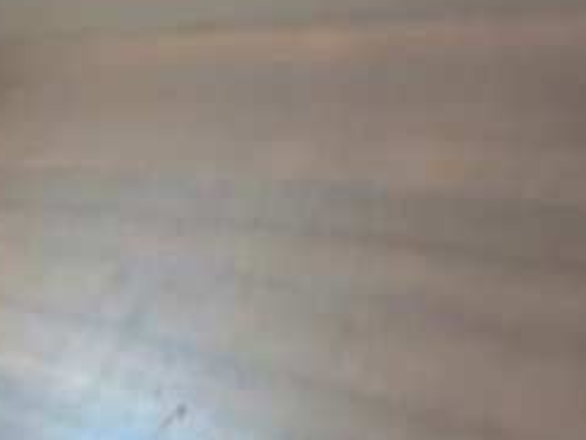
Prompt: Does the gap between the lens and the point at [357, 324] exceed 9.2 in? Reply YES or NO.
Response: YES

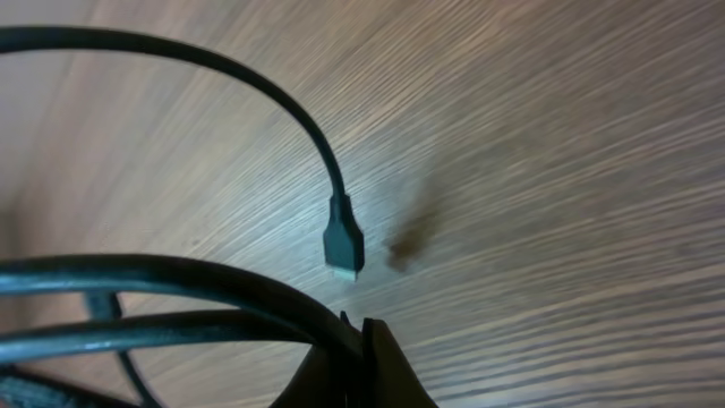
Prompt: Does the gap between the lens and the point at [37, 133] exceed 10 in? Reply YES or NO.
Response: YES

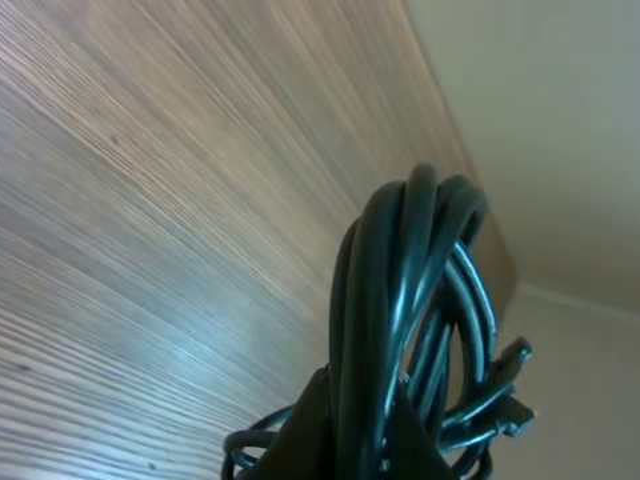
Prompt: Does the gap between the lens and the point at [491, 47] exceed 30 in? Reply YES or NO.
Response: NO

